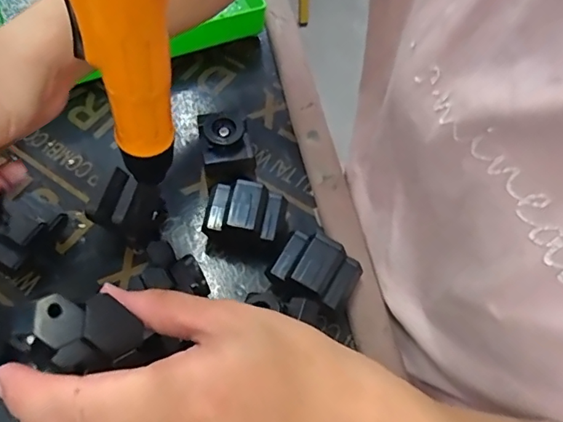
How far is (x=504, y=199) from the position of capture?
237mm

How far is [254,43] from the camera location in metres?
0.495

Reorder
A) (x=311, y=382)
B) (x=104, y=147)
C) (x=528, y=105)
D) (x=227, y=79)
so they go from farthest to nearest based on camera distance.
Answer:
(x=227, y=79) > (x=104, y=147) > (x=528, y=105) > (x=311, y=382)

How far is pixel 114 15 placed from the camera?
0.193 m

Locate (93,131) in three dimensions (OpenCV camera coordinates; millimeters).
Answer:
(-167, -70, 427)

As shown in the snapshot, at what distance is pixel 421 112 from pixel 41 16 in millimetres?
205

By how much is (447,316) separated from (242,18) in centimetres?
32.1

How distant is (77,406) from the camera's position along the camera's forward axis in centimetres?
14.7

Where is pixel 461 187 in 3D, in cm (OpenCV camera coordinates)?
(9.3, -1.2, 26.4)

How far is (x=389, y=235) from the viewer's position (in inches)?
14.45

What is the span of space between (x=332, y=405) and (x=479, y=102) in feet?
0.493

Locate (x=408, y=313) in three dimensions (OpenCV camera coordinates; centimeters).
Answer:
(8.9, 7.2, 35.5)

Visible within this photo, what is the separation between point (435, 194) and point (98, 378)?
0.206 meters

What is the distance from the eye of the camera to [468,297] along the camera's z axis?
0.897 feet

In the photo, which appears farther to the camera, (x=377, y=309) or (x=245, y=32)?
(x=245, y=32)

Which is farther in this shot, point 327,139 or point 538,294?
point 327,139

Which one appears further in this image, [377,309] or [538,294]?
[377,309]

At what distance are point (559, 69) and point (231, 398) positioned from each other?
6.93 inches

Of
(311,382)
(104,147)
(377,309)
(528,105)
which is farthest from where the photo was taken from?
(104,147)

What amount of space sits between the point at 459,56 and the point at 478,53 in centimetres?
1.0

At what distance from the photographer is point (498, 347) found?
0.264 metres

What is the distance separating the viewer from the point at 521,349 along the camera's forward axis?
0.242 m

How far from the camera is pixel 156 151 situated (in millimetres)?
273
